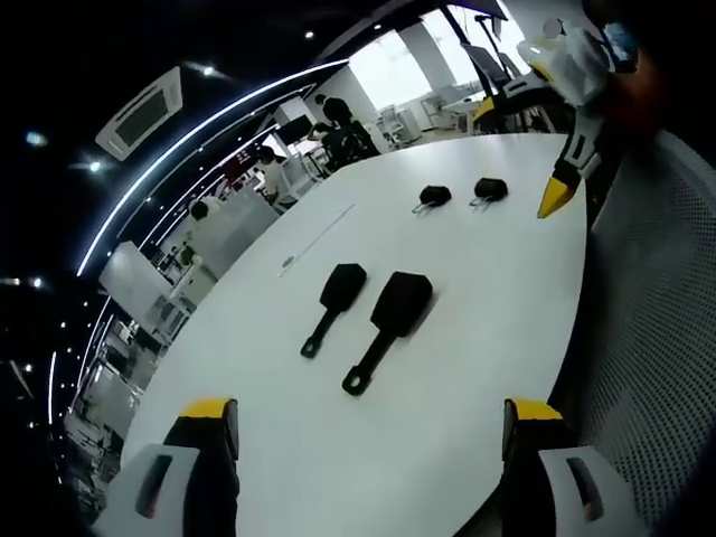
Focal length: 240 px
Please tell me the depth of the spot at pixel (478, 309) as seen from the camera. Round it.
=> 24 centimeters from the camera.
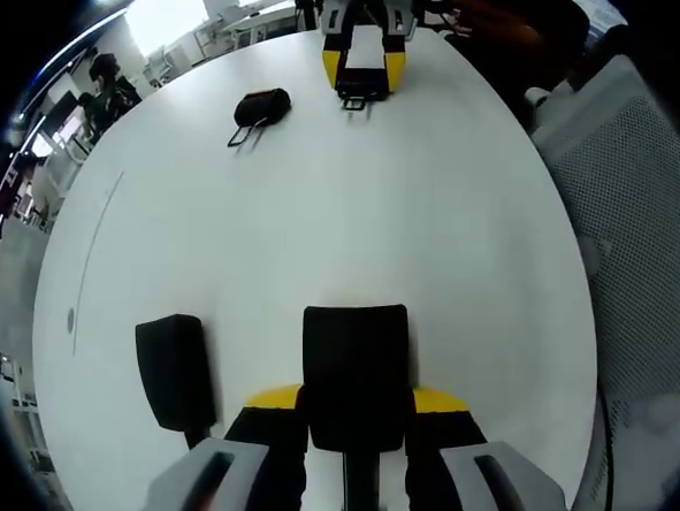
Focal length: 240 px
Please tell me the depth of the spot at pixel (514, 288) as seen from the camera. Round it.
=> 13 centimeters from the camera.
